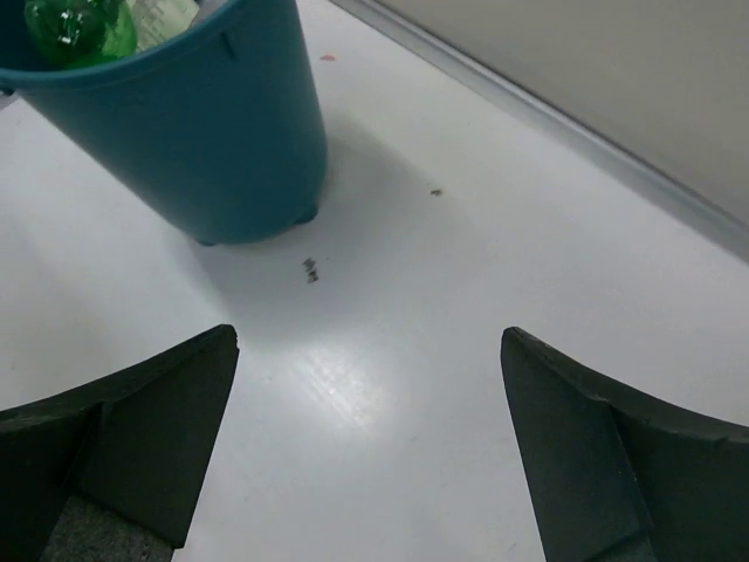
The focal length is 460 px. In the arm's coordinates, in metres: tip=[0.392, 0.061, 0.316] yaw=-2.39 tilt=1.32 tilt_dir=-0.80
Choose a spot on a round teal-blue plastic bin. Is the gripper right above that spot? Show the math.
Round teal-blue plastic bin: at (224, 128)
Spot straight below the gripper: (406, 442)
Gap right in the image ≈ -0.124 m
Gap up in the image ≈ 0.202 m
Image right, in the arm's axes = (cos(yaw), sin(yaw)) = (cos(-2.39), sin(-2.39)) = (-0.731, -0.683)
Image up, in the arm's axes = (-sin(yaw), cos(yaw)) = (0.683, -0.731)
Move = gap right · image right + gap up · image up = -0.124 · (-0.731, -0.683) + 0.202 · (0.683, -0.731) = (0.229, -0.063) m
Target = tip + move = (0.392, 0.061) + (0.229, -0.063) = (0.621, -0.002) m
Distance to move = √(0.229² + (-0.063)²) = 0.238 m
Lined up (within 0.02 m)? 0.238 ≥ 0.02, so no
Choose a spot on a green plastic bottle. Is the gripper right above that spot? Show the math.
Green plastic bottle: at (70, 27)
Spot straight below the gripper: (406, 442)
Gap right in the image ≈ -0.207 m
Gap up in the image ≈ 0.231 m
Image right, in the arm's axes = (cos(yaw), sin(yaw)) = (cos(-2.39), sin(-2.39)) = (-0.731, -0.683)
Image up, in the arm's axes = (-sin(yaw), cos(yaw)) = (0.683, -0.731)
Move = gap right · image right + gap up · image up = -0.207 · (-0.731, -0.683) + 0.231 · (0.683, -0.731) = (0.309, -0.027) m
Target = tip + move = (0.392, 0.061) + (0.309, -0.027) = (0.701, 0.034) m
Distance to move = √(0.309² + (-0.027)²) = 0.310 m
Lined up (within 0.02 m)? 0.310 ≥ 0.02, so no
